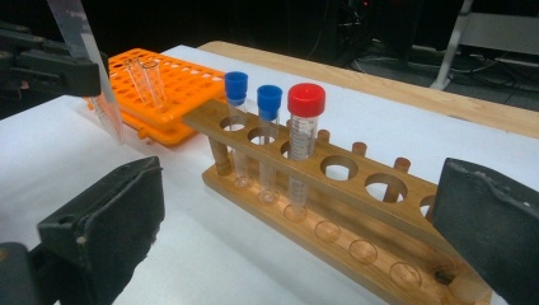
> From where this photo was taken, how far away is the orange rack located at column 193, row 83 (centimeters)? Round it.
About 37 centimeters
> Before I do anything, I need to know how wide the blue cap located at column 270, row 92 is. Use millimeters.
About 15 millimeters
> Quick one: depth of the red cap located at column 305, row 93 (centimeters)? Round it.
About 15 centimeters
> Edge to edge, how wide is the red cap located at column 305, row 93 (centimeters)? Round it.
About 2 centimeters
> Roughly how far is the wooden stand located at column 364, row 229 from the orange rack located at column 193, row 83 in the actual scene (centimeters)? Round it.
About 28 centimeters
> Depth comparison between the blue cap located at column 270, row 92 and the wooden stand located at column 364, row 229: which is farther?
The wooden stand
